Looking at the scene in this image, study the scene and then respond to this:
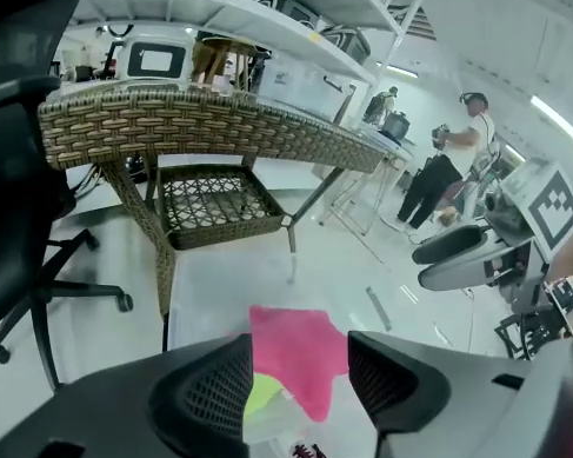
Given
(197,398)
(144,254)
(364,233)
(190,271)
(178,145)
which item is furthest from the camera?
(364,233)

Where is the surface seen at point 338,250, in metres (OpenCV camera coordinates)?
(0.332, 0.134, 1.095)

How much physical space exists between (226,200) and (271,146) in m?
0.413

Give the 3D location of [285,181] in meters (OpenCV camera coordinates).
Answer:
(-0.010, -0.327, 1.218)

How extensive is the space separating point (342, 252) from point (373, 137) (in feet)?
2.456

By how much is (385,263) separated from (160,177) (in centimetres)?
139.2

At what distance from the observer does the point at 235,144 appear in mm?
209

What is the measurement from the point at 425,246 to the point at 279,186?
3.319 feet

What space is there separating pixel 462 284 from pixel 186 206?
2.096 feet

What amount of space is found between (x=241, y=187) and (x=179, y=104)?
54.5cm

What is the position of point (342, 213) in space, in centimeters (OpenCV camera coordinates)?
(50.5, -14.3, 154.0)

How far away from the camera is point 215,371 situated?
0.184ft

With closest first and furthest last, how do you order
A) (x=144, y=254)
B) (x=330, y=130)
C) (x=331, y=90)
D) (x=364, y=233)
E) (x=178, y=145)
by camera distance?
(x=178, y=145)
(x=330, y=130)
(x=144, y=254)
(x=331, y=90)
(x=364, y=233)

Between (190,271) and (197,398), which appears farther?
(190,271)

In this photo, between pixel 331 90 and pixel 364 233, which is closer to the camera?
pixel 331 90

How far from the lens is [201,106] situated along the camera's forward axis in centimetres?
16.0

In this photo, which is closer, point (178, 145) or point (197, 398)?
point (197, 398)

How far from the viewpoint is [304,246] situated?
1013 millimetres

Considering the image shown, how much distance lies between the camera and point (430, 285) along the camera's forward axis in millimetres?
144

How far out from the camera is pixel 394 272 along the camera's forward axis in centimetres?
111.4

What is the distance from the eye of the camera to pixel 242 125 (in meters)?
0.198

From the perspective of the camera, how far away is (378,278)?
1000 mm

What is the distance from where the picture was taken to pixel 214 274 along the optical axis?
1.444ft
